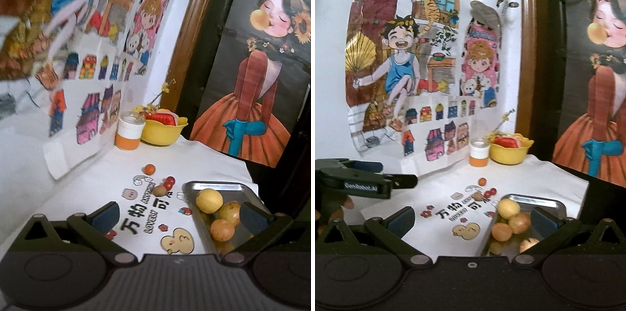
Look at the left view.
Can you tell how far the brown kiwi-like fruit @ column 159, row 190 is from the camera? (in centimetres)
41.9 centimetres
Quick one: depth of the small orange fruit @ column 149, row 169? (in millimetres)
487 millimetres
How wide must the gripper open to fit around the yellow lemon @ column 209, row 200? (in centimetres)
5.8 centimetres
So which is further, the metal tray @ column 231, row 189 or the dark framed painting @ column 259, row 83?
the dark framed painting
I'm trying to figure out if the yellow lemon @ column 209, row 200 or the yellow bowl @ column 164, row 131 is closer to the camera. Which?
the yellow lemon
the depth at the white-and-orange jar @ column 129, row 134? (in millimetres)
554 millimetres
